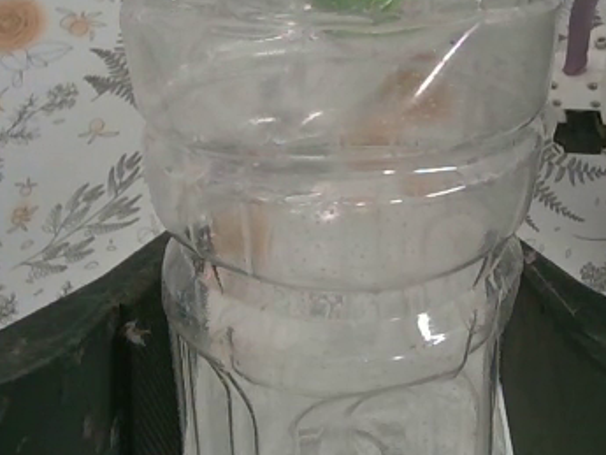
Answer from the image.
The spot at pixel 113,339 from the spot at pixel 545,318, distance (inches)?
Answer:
I'd say 2.4 in.
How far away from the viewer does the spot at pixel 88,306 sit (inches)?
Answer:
Somewhere near 4.0 in.
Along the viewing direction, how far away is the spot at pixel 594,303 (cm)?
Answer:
Estimated at 9.8 cm.
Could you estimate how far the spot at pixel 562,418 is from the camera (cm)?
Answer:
It's 9.4 cm away.
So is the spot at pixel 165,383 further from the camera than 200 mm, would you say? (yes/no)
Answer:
No.
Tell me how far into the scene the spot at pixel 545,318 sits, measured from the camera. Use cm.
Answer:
That's 10.0 cm.
